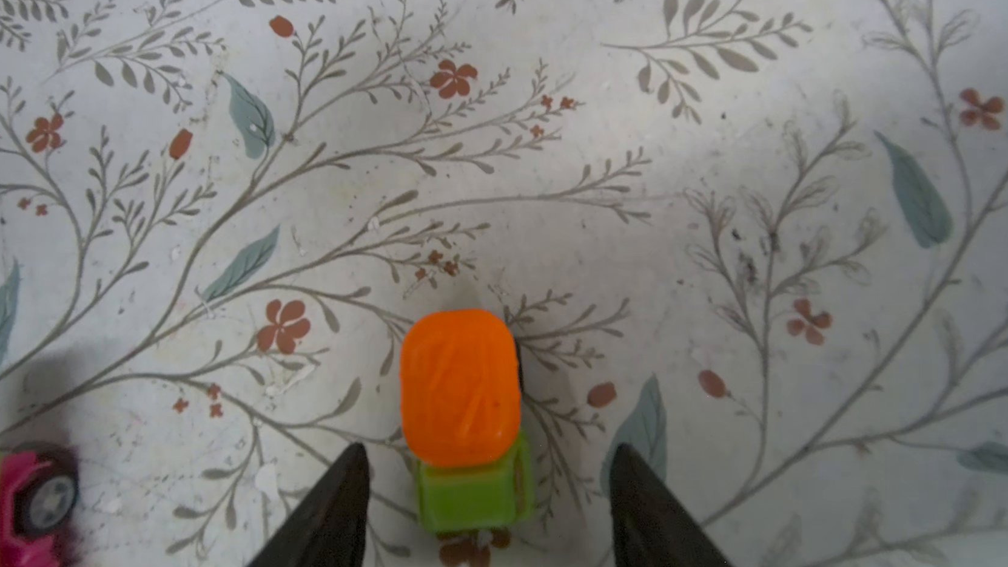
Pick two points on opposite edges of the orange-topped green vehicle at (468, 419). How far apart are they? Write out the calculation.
True size ~ 2.5 cm
Endpoints: (402, 428), (520, 413)
Size in the image = sqrt((520 - 402)**2 + (428 - 413)**2) = 119 px
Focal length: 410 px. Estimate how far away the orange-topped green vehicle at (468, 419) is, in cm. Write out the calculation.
Distance from the camera = focal length * true size / size in the image = 410 * 2.5 / 119 = 8.6 cm
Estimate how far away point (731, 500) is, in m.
0.108
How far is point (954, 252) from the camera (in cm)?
11.9
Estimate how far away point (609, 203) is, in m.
0.126
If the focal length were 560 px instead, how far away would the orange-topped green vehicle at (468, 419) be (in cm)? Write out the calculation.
Distance from the camera = focal length * true size / size in the image = 560 * 2.5 / 119 = 11.8 cm
